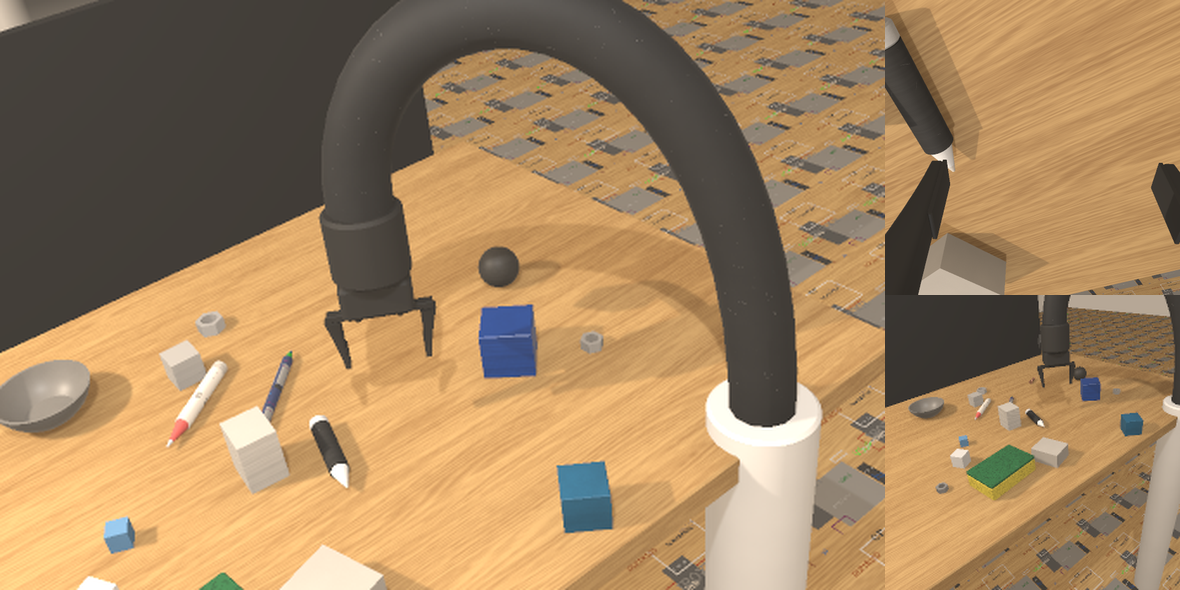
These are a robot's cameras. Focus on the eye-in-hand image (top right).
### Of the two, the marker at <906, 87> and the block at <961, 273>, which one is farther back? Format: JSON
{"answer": "block"}

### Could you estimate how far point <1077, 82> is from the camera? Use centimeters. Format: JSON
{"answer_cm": 17.5}

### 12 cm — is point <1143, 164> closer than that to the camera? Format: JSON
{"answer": false}

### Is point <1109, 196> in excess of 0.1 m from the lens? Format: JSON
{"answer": true}

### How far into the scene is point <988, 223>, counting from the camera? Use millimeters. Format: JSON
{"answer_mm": 253}

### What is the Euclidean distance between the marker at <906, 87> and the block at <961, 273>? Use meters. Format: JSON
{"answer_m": 0.151}

